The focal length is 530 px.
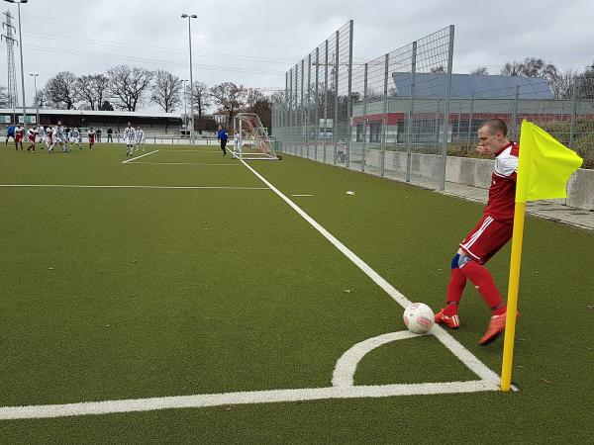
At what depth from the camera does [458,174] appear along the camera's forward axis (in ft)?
55.0

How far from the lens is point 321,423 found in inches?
112

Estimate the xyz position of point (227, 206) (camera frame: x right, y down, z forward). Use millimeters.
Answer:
(-1473, -345, 11141)

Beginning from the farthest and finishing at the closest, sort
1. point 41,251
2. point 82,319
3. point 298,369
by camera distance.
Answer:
point 41,251 → point 82,319 → point 298,369

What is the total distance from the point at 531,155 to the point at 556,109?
10152 millimetres

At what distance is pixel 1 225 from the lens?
328 inches

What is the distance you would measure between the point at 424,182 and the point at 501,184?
13447mm

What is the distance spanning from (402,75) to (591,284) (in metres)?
13.2

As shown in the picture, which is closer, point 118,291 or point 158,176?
point 118,291

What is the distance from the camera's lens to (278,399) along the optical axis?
3.08 m

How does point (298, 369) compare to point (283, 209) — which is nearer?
point (298, 369)

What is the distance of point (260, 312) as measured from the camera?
453 cm

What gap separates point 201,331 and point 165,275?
1711mm

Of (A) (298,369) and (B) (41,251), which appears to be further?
(B) (41,251)

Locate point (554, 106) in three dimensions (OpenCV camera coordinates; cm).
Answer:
(583, -263, 1193)

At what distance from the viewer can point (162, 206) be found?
10.9m

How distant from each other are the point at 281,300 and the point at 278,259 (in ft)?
5.19

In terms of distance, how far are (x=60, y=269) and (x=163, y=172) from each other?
14654 mm

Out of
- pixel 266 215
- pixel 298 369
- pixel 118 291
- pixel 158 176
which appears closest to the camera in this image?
pixel 298 369

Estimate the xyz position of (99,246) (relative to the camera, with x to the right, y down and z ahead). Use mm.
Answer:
(-2611, 321, 6977)

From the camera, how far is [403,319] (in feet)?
14.2

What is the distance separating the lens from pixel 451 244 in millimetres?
7590

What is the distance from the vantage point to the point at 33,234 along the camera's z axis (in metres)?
7.67
